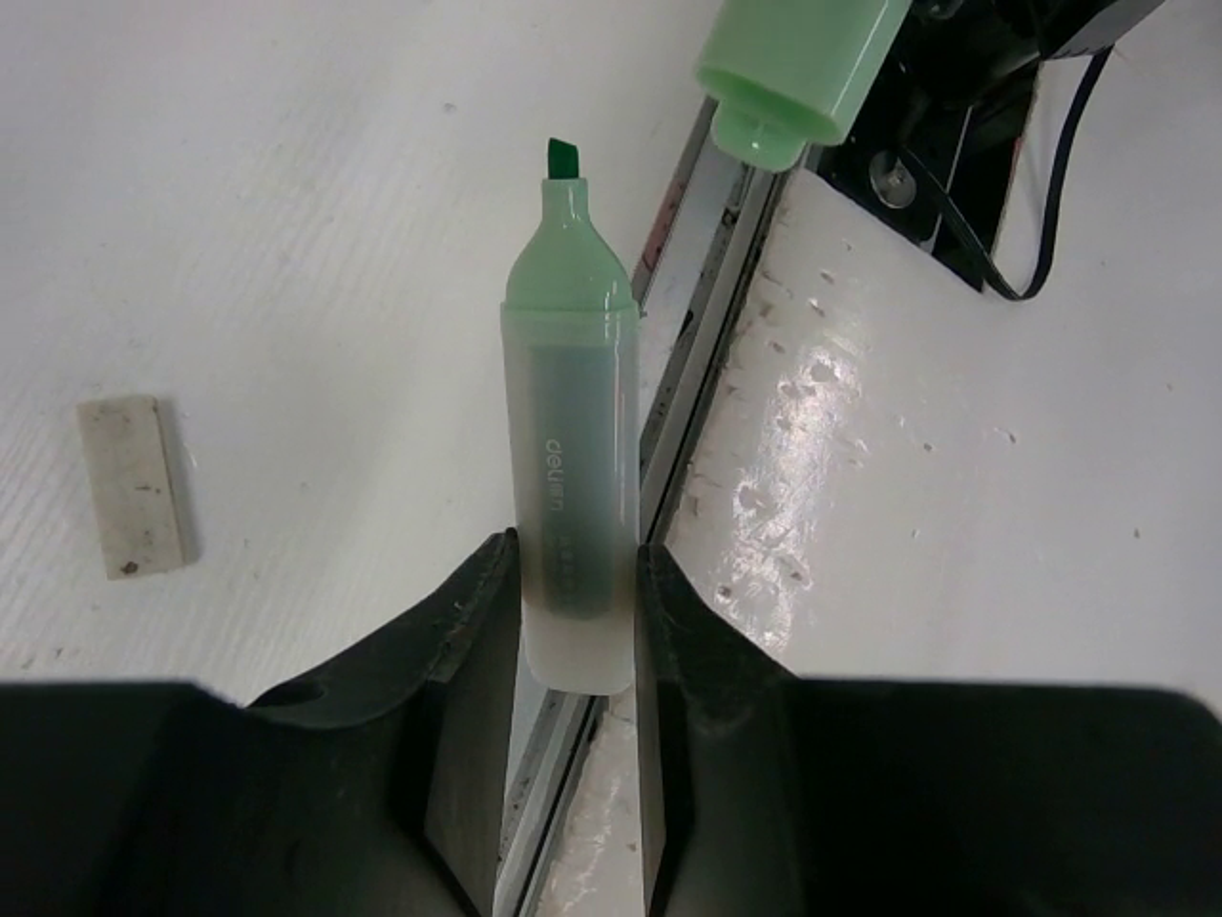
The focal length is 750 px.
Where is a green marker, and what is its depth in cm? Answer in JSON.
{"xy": [569, 478], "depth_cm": 13.1}
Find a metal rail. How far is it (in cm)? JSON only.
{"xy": [669, 402], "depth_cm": 33.1}
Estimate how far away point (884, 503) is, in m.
0.352
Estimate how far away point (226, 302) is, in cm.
24.5
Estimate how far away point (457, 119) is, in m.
0.283
